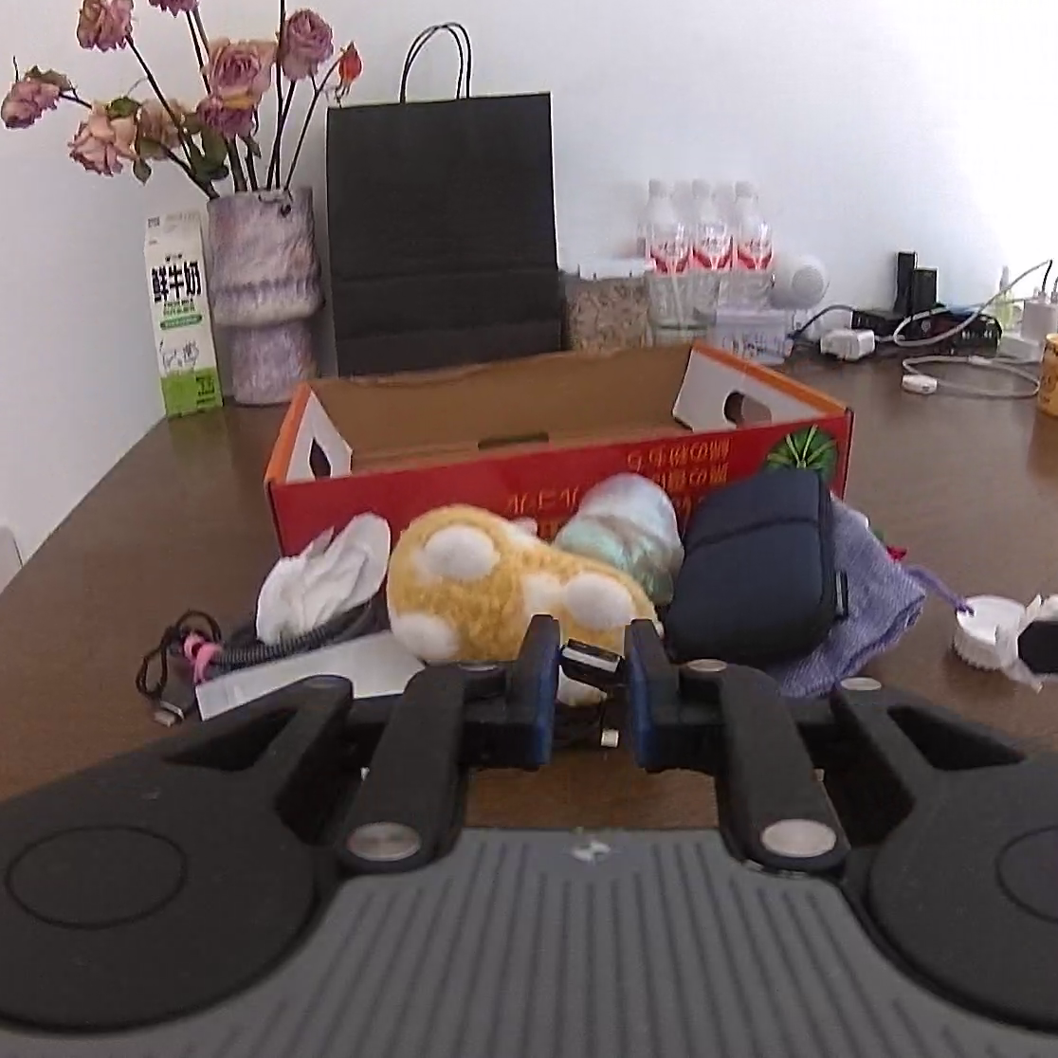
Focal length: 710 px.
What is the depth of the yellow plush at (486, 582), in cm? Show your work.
Actual span ≈ 8.9 cm
Edges: (387, 585), (630, 578)
Span in pixels = √((630 − 387)² + (585 − 578)²) = 243 px
Depth = focal length × actual span ÷ span in pixels = 710 × 8.9 ÷ 243 = 26.0 cm
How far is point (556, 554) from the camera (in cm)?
25.8
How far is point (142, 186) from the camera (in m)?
0.71
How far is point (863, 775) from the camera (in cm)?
7.6
